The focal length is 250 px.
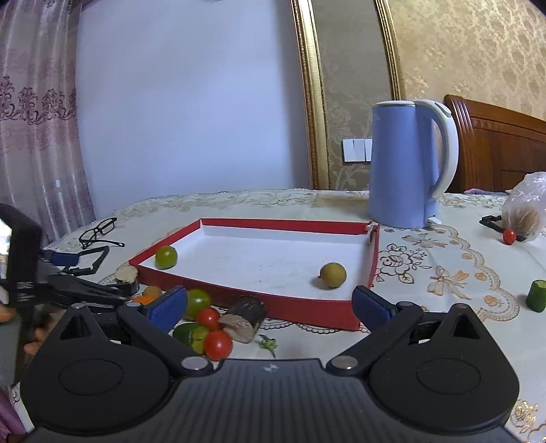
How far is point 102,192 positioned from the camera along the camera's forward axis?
1.195m

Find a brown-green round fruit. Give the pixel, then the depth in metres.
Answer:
(333,275), 0.277 metres

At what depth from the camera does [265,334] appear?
0.228 metres

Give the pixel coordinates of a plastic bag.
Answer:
(524,211)

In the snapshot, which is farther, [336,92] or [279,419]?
[336,92]

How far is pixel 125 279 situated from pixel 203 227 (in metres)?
0.208

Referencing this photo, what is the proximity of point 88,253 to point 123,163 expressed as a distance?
2.794 ft

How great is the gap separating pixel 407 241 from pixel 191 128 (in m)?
1.006

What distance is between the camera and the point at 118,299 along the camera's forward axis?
22.2 centimetres

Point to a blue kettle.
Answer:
[404, 164]

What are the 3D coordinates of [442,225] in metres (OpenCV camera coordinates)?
(0.331, -0.005, 0.412)

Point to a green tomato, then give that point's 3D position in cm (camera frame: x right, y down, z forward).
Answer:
[166, 257], at (-15.5, 4.5, 35.8)

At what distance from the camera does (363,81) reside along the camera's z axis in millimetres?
828

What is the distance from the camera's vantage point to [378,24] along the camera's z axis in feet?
2.367

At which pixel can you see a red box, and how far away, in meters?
(297,307), 0.223 meters

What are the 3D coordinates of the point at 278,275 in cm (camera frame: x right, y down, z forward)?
(1.0, 6.1, 32.4)

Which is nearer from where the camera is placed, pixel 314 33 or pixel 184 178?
pixel 314 33

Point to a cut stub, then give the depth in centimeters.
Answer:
[244,322], 21.1 centimeters

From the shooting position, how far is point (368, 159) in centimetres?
92.3

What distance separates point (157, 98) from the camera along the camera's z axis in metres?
1.007

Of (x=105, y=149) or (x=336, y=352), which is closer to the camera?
(x=336, y=352)

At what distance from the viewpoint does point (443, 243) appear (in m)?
0.341

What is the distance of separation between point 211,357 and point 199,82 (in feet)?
3.666
